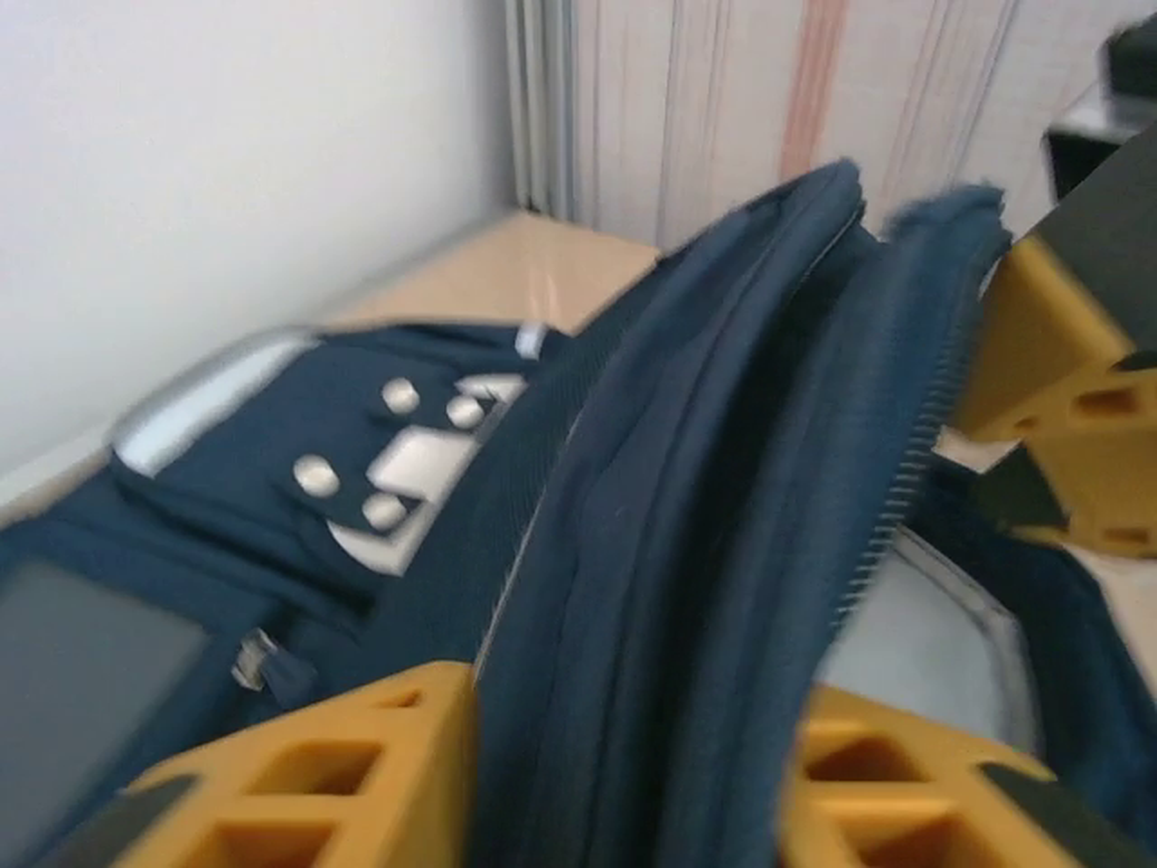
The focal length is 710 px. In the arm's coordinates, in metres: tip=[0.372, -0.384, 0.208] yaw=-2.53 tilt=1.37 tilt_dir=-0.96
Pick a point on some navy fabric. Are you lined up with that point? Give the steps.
Navy fabric: pixel (1098, 715)
Where the gripper would land if lowered vertically: below the image
Gap right in the image ≈ 0.158 m
Gap up in the image ≈ 0.064 m
Image right, in the arm's axes = (cos(yaw), sin(yaw)) = (cos(-2.53), sin(-2.53)) = (-0.819, -0.574)
Image up, in the arm's axes = (-sin(yaw), cos(yaw)) = (0.574, -0.819)
Move = gap right × image right + gap up × image up = 0.158 × (-0.819, -0.574) + 0.064 × (0.574, -0.819) = (-0.093, -0.143) m
Goal = tip + move = (0.372, -0.384) + (-0.093, -0.143) = (0.279, -0.527) m
Length of the move = √((-0.093)² + (-0.143)²) = 0.171 m
Lined up (within 0.02 m)? 0.171 ≥ 0.02, so no
